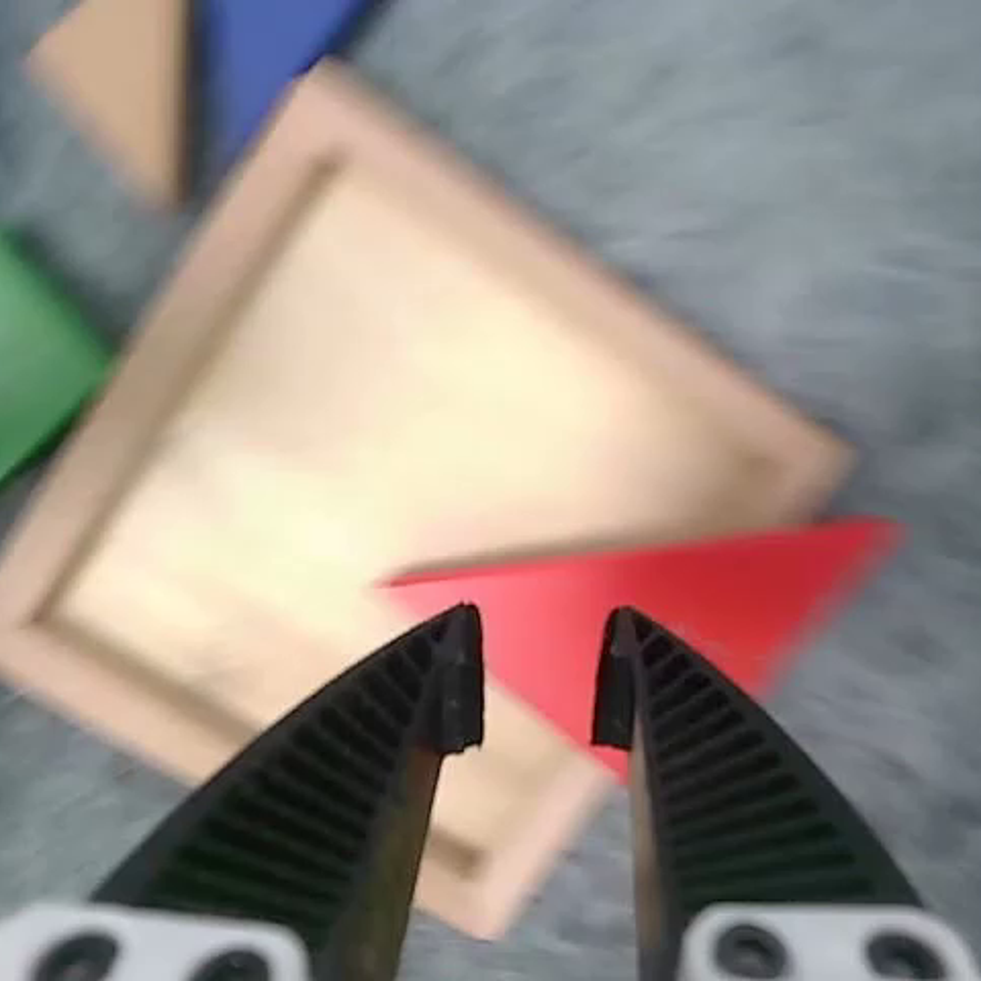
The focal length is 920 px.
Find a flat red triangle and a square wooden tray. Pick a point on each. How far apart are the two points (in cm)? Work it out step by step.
Flat red triangle: pixel (722, 585), depth ≈ 17.6 cm
Square wooden tray: pixel (377, 409), depth ≈ 17.6 cm
Gap across the image ≈ 7.4 cm
Depth gap = 17.6 - 17.6 = 0.0 cm
Straight-line distance = √(gap across the image² + depth gap²) = √(7.4² + 0.0²) = 7.4 cm
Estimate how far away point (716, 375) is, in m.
0.17
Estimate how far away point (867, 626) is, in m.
0.19
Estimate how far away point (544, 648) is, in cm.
17.7
